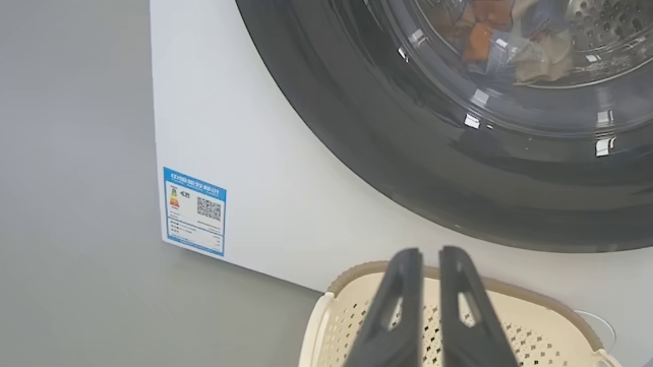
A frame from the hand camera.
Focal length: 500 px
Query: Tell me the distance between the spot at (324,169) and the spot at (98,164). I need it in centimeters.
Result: About 39.5 centimeters
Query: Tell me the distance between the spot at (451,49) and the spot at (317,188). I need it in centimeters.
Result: About 18.7 centimeters
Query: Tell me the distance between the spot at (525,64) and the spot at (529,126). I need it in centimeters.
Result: About 6.1 centimeters
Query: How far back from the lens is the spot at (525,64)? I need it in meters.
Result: About 0.418 meters
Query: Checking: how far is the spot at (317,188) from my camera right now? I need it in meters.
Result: About 0.511 meters
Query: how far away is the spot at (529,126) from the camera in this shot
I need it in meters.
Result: About 0.397 meters
